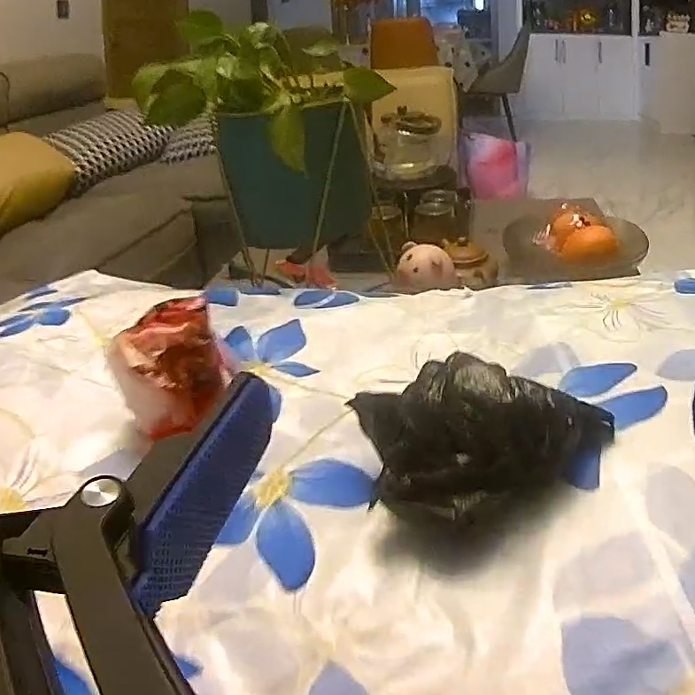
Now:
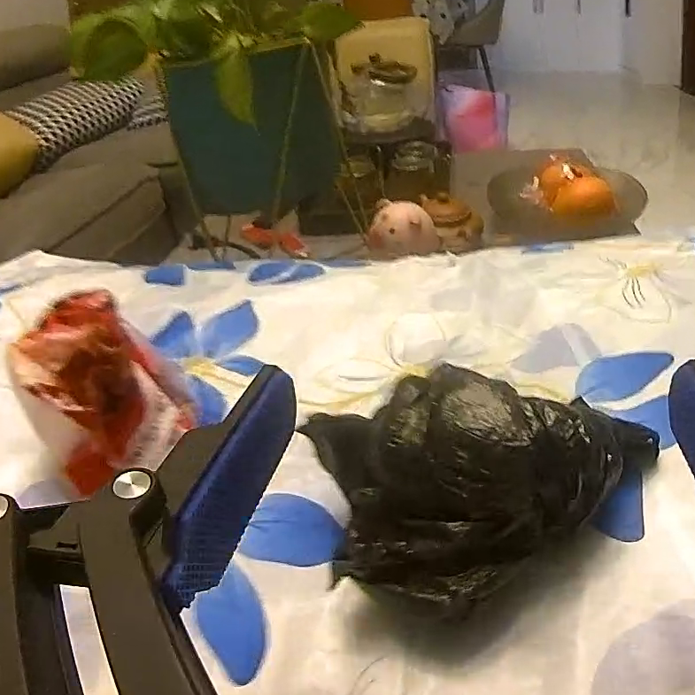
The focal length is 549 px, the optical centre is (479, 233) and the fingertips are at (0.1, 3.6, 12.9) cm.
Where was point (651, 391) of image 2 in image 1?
[616, 391]
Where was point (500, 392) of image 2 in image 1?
[494, 370]
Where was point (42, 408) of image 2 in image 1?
[139, 387]
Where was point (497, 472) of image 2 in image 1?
[489, 417]
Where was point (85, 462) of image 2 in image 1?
[170, 430]
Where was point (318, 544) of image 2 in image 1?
[356, 491]
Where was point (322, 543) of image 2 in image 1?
[360, 490]
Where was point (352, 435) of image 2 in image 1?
[388, 405]
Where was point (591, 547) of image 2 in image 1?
[560, 492]
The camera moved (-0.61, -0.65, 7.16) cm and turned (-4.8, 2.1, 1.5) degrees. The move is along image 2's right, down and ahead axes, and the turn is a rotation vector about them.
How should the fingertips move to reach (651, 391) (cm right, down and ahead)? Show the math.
Match in image 1: (616, 391)
Lens distortion: large, but it mostly cancels out here
Corrected for the turn = (616, 391) rotated by (4.8, -2.1, -1.5) degrees = (596, 338)
Parallax in x = 596 - 651 = -55 px
Pixels from centre = 596 - 479 = 117 px
Depth = (focal length * move right - pixels from centre * move ahead) / parallax = (549 * (-0.61) - 117 * 7.16) / (-55) = (-334.89 - 837.72) / (-55) = -1172.61 / (-55) = 21.3 cm
Right of the camera ≈ 7.1 cm
Down from the camera ≈ 6.5 cm
Offset = (right, down, depth) - fingertips = (7.1, 6.5, 21.3) - (0.1, 3.6, 12.9) = (7.0, 2.9, 8.4) cm
Would closing now pinch that exact spot? no
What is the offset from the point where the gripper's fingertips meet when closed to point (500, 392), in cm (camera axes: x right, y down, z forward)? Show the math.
Match in image 1: (494, 370)
Lens distortion: small
Corrected for the turn = (494, 370) rotated by (4.8, -2.1, -1.5) degrees = (477, 322)
Parallax in y = 322 - 392 = -70 px
Pixels from centre = 322 - 233 = 89 px
Depth = (focal length * move down - pixels from centre * move ahead) / parallax = (549 * (-0.65) - 89 * 7.16) / (-70) = (-356.85 - 637.24) / (-70) = -994.09 / (-70) = 14.2 cm
Right of the camera = (x - centre x) * depth / focal length = (500 - 479) * 14.2 / 549 = 0.5 cm
Down from the camera = (y - centre y) * depth / focal length = (392 - 233) * 14.2 / 549 = 4.1 cm
Offset = (right, down, depth) - fingertips = (0.5, 4.1, 14.2) - (0.1, 3.6, 12.9) = (0.4, 0.5, 1.3) cm
Would closing now pinch that exact spot? maybe
